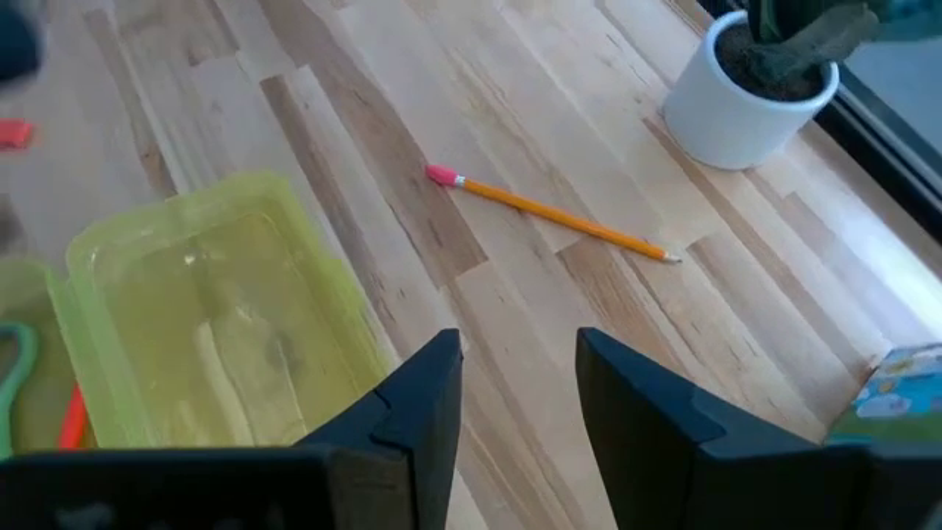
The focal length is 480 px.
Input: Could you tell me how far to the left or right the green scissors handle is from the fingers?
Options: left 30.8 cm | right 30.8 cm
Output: left 30.8 cm
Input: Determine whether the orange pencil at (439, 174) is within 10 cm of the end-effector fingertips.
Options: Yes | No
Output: No
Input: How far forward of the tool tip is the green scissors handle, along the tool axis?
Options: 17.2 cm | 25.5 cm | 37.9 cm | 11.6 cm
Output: 17.2 cm
